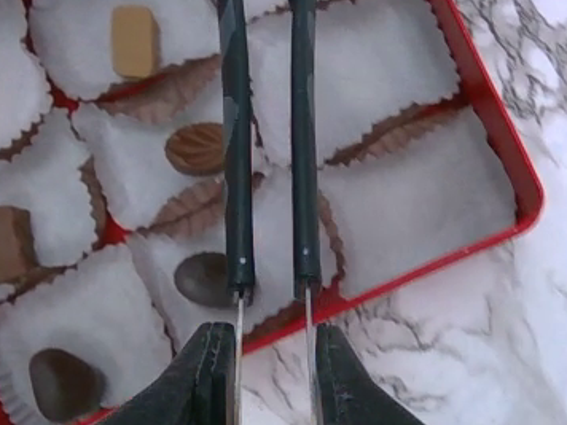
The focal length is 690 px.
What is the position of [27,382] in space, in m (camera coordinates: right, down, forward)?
(-0.119, 0.079, 0.320)

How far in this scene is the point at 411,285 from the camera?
0.312m

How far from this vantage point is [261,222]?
31.4 centimetres

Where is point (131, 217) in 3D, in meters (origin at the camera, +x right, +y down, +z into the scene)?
(-0.070, 0.003, 0.323)

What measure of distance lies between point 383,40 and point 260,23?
56mm

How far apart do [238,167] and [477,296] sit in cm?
19.3

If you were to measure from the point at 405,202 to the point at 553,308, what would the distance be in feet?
0.267

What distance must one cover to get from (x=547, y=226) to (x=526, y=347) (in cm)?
5.5

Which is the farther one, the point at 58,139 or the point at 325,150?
the point at 58,139

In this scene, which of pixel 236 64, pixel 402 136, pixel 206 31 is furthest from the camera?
pixel 206 31

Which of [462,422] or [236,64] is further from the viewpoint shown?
[462,422]

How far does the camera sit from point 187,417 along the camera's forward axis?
0.296 feet

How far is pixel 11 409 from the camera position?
314 millimetres

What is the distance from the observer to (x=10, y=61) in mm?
331

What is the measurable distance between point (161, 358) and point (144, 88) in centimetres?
12.5

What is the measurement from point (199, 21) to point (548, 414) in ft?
0.777

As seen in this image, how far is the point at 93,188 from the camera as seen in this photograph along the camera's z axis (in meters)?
0.313

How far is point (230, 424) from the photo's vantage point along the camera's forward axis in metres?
0.104

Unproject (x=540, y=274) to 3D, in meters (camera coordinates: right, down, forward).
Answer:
(0.115, 0.028, 0.305)

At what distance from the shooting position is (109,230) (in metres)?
0.324

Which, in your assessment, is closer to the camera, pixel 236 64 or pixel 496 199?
pixel 236 64

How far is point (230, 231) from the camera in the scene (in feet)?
0.473

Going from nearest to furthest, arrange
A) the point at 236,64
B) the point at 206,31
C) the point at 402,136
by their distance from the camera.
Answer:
1. the point at 236,64
2. the point at 402,136
3. the point at 206,31
